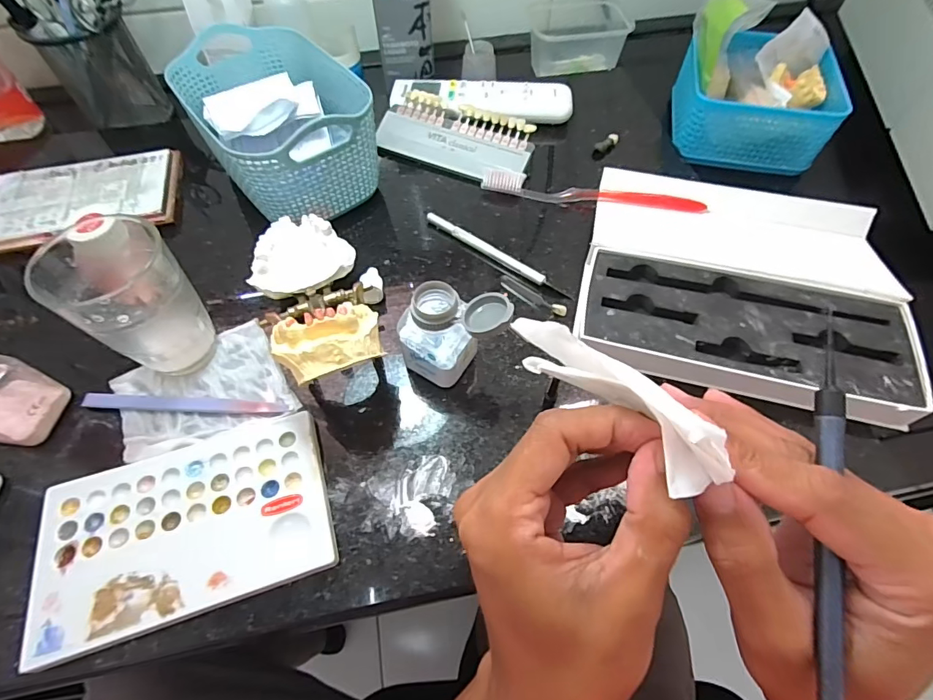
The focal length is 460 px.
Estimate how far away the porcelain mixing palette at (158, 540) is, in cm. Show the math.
Endpoints: (30, 585), (325, 485)
Real span ≈ 17.8 cm
Apparent span = √((325 - 30)² + (585 - 485)²) = 311 px
Distance = focal length × real span / apparent span = 460 × 17.8 / 311 = 26.3 cm
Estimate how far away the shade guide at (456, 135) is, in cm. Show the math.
Endpoints: (384, 115), (530, 159)
Real span ≈ 14.3 cm
Apparent span = √((530 - 384)² + (159 - 115)²) = 152 px
Distance = focal length × real span / apparent span = 460 × 14.3 / 152 = 43.3 cm
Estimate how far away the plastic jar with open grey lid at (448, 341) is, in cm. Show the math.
Endpoints: (499, 292), (424, 379)
Real span ≈ 7.2 cm
Apparent span = √((499 - 424)² + (379 - 292)²) = 115 px
Distance = focal length × real span / apparent span = 460 × 7.2 / 115 = 28.8 cm
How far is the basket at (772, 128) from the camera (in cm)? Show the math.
Endpoints: (670, 102), (852, 104)
Real span ≈ 17.8 cm
Apparent span = √((852 - 670)² + (104 - 102)²) = 182 px
Distance = focal length × real span / apparent span = 460 × 17.8 / 182 = 45.0 cm
